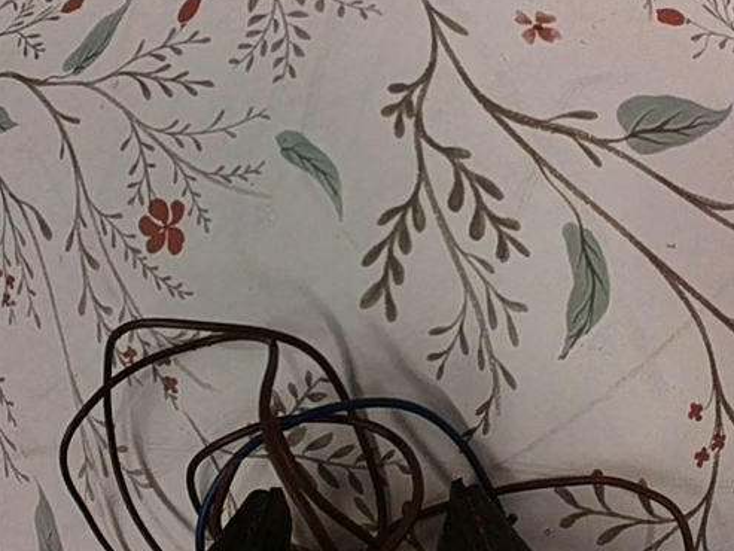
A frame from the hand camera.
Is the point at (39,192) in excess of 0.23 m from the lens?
No.
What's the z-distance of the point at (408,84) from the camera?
About 0.110 m.
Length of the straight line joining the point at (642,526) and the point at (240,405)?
About 0.094 m.
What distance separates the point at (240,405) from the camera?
About 0.107 m.
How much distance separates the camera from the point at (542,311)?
About 0.100 m.
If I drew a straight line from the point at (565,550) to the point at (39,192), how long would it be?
About 0.161 m.
